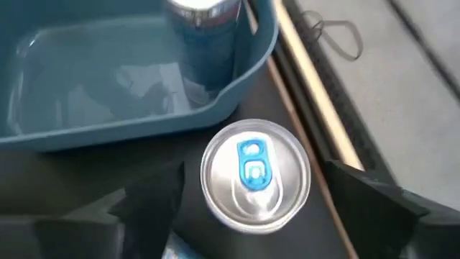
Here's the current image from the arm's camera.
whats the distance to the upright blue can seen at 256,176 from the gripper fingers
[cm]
I'd put it at 0.4 centimeters.
